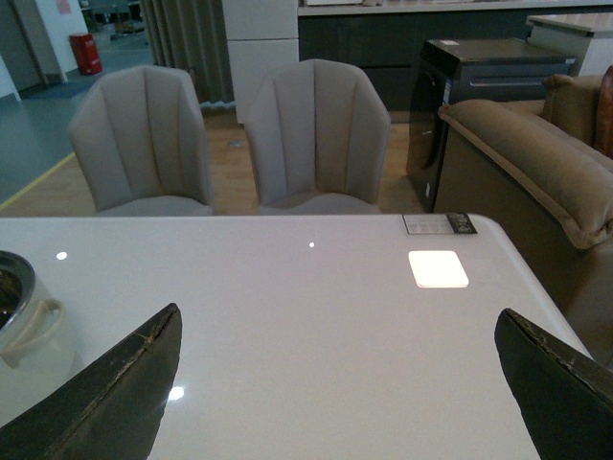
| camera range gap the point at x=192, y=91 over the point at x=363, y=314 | 684 mm |
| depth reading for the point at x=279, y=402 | 459 mm |
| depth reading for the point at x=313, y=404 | 456 mm |
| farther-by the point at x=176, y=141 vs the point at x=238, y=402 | 858 mm |
